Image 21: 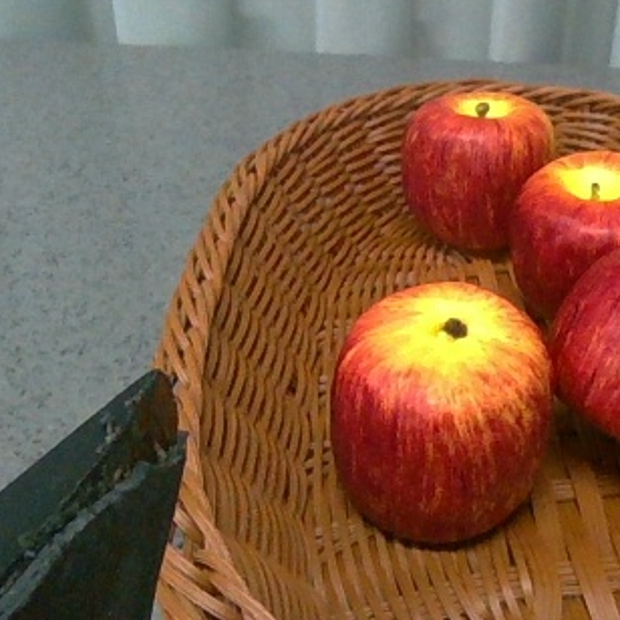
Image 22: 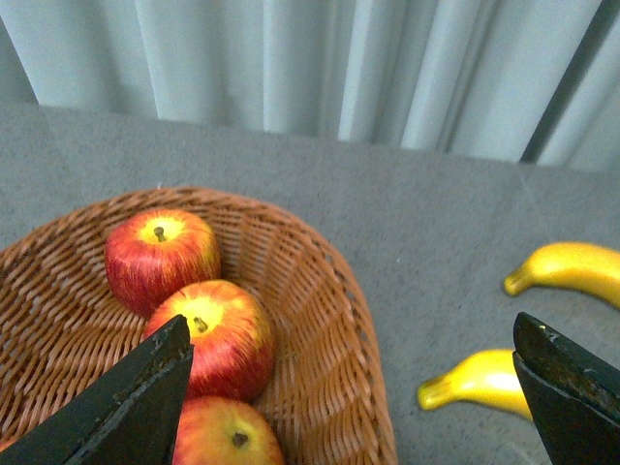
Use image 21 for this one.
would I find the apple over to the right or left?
Right
